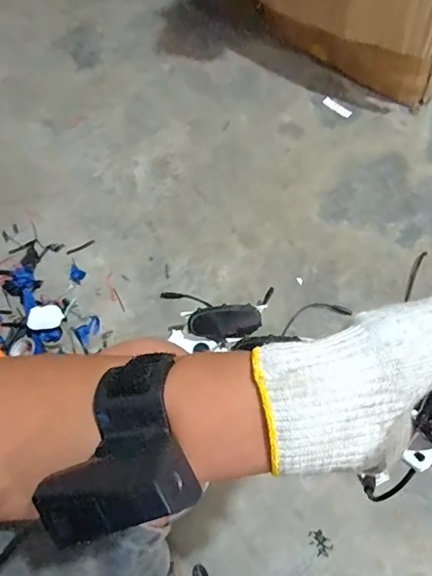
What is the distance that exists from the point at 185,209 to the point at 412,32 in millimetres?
555

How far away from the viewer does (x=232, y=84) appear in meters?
1.152

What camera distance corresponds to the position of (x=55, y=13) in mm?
1395

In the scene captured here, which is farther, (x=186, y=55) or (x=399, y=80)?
(x=186, y=55)

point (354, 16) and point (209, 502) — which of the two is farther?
point (354, 16)

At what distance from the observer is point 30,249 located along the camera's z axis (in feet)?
3.163

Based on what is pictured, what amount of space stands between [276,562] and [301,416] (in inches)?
25.02

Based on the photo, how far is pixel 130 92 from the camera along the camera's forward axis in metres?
1.245

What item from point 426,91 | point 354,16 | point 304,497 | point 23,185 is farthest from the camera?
point 23,185

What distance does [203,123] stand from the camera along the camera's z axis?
1.148 m

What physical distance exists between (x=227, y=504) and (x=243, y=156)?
29.14 inches

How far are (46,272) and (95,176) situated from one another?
30.7 cm

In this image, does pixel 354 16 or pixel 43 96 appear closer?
pixel 354 16

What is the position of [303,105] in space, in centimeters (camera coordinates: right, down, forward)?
(20.4, -40.0, 107.3)

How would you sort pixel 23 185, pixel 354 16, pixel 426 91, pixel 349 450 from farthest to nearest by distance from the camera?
1. pixel 23 185
2. pixel 426 91
3. pixel 354 16
4. pixel 349 450

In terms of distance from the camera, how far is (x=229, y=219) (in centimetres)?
102.9

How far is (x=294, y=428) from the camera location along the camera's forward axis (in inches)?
7.97

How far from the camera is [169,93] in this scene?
3.867 ft

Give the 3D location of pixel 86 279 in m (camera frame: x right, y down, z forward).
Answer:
(-0.239, -0.007, 0.931)

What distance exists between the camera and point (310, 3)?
3.300ft

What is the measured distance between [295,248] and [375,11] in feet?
1.510

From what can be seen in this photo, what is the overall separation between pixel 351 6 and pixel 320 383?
3.081 ft

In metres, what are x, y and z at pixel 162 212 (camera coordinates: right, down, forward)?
(-0.107, -0.155, 1.060)
